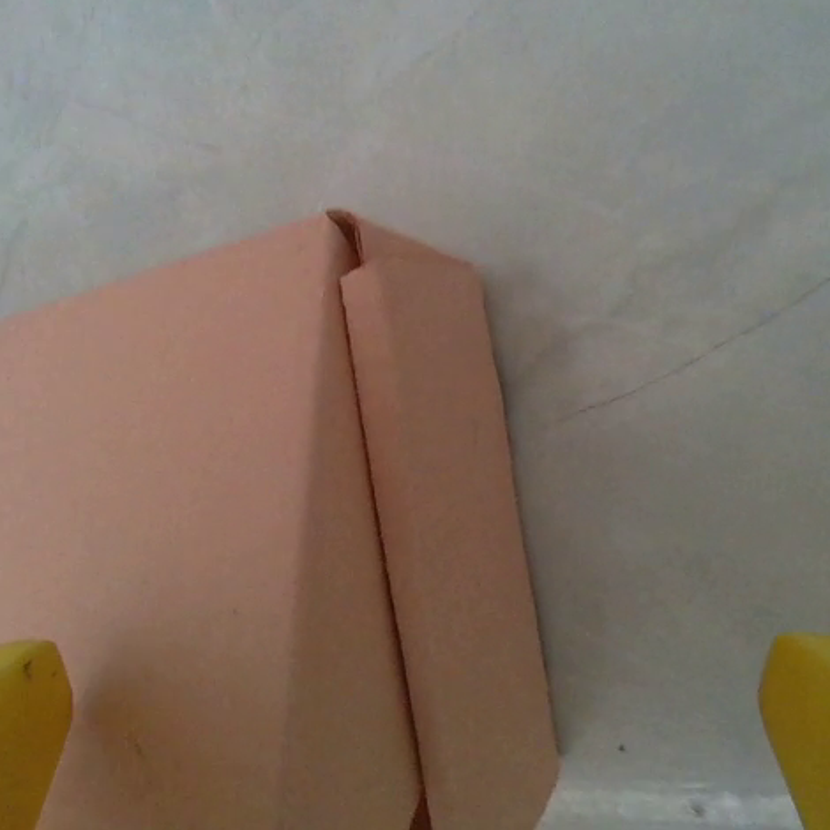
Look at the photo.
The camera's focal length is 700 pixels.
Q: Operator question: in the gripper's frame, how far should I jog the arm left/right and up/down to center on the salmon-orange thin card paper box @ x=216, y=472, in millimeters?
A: 28 millimeters to the left, 21 millimeters up
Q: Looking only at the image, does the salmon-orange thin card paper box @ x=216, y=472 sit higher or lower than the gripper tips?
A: higher
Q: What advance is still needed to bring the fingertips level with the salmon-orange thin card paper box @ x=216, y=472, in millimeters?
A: about 17 millimeters
